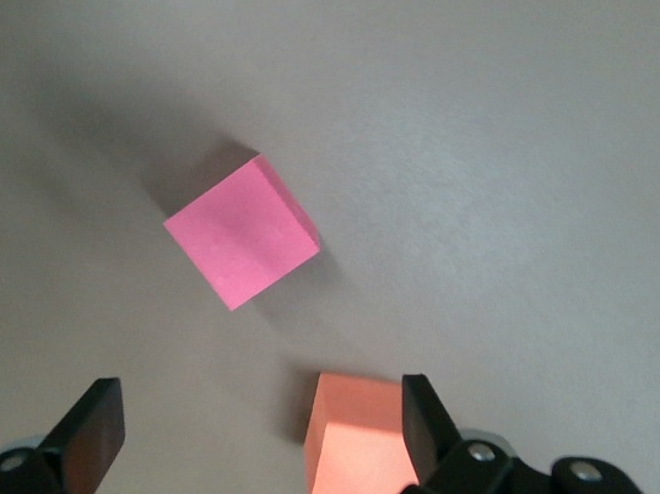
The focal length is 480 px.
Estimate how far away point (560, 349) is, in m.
0.319
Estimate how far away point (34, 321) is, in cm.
31.7
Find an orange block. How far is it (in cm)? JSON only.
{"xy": [356, 451], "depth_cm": 26.8}
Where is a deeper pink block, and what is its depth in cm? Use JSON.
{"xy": [244, 232], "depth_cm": 24.7}
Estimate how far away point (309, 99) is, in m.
0.294
